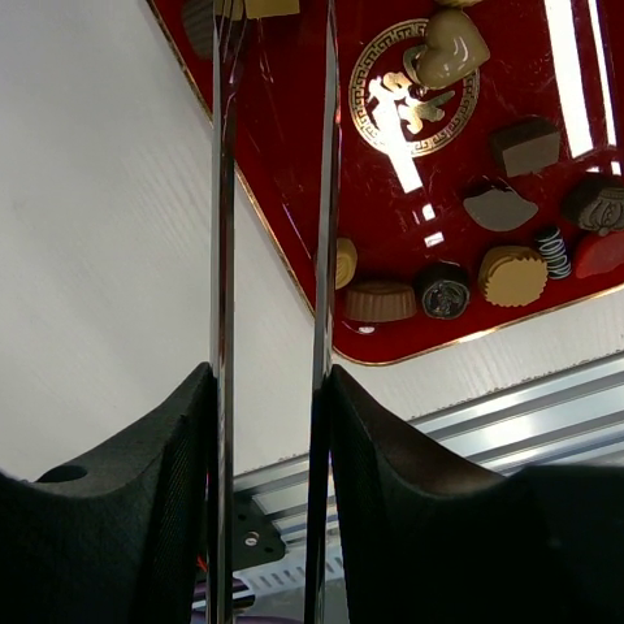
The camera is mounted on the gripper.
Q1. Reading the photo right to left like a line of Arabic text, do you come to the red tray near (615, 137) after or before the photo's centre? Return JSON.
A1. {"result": "before"}

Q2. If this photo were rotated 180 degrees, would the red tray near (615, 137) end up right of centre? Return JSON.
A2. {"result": "no"}

